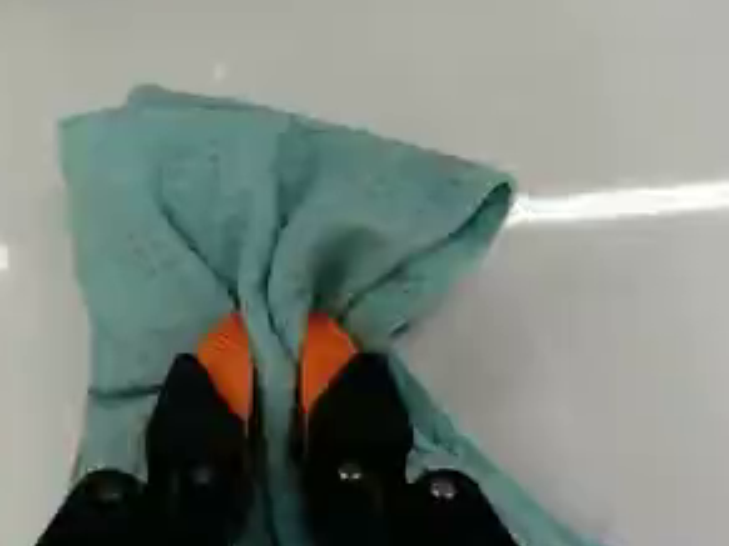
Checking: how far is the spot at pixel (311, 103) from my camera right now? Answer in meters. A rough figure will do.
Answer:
The camera is 0.25 m from the spot at pixel (311, 103).
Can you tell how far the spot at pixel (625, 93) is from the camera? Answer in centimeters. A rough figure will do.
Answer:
Around 26 cm.
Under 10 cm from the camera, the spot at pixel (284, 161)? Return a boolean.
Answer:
False
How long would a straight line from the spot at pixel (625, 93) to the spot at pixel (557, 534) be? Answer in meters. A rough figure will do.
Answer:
Close to 0.17 m.
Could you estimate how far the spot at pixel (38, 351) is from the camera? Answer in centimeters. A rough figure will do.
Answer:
About 20 cm.
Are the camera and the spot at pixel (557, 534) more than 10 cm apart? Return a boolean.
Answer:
True
